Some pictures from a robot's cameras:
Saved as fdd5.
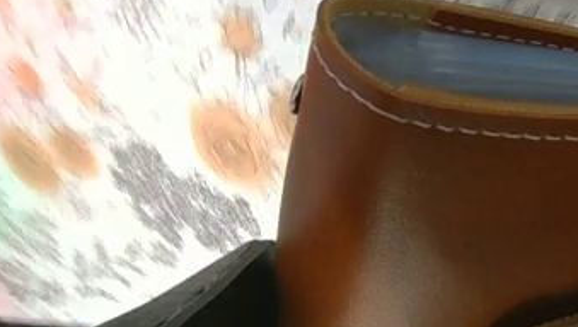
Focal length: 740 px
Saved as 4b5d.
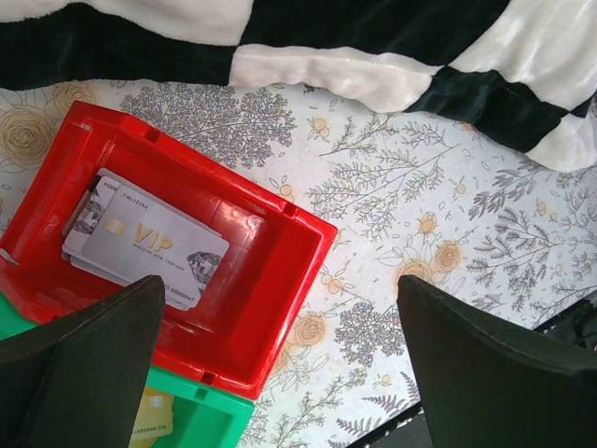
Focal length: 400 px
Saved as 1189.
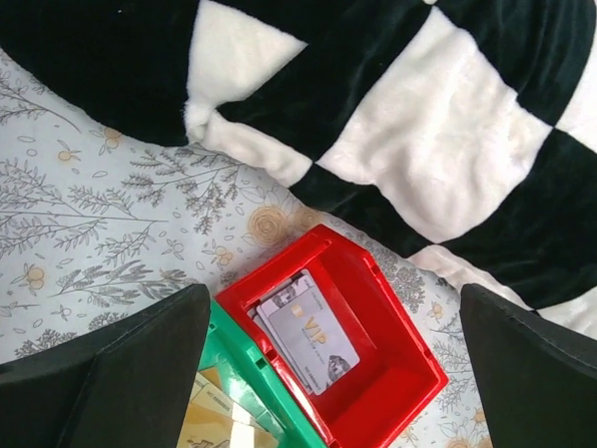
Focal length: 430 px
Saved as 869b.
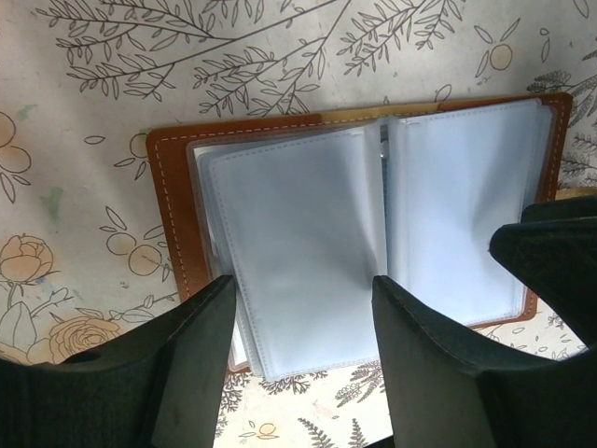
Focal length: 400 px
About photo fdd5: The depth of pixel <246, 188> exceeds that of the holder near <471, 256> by 21.4 centimeters.
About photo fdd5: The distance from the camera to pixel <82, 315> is 48.1 centimeters.
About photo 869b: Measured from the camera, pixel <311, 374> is 18.3 centimeters away.
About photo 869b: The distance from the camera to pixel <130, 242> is 14.5 centimeters.
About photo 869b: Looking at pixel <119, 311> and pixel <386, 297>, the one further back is pixel <119, 311>.
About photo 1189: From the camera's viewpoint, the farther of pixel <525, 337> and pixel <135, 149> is pixel <135, 149>.
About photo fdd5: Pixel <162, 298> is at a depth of 11.5 centimeters.
